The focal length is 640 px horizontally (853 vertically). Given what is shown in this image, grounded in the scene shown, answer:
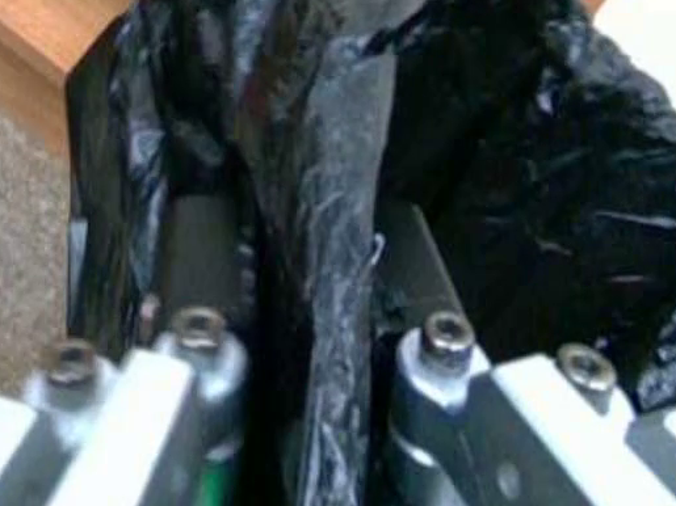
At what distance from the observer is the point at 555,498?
76mm

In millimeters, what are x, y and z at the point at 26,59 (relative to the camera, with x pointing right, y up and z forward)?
(-203, 95, 386)

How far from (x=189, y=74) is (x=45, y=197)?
1.100ft

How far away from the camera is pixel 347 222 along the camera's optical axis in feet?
0.319

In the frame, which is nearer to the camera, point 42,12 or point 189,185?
point 189,185

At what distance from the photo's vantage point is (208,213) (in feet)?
0.383

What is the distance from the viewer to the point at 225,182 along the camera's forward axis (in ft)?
0.407

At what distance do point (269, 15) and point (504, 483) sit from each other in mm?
69

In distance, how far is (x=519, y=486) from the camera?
0.269 feet

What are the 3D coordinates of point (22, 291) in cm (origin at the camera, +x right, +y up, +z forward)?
(-19.8, -1.9, 37.9)

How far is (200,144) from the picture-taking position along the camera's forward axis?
0.125 metres

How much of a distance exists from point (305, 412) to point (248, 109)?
0.043 meters

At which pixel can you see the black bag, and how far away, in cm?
(338, 268), 9.5 cm

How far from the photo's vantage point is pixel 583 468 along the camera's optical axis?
2.92 inches

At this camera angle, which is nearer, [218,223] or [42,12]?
[218,223]

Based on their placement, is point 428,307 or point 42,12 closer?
point 428,307

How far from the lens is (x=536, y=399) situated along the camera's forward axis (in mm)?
83
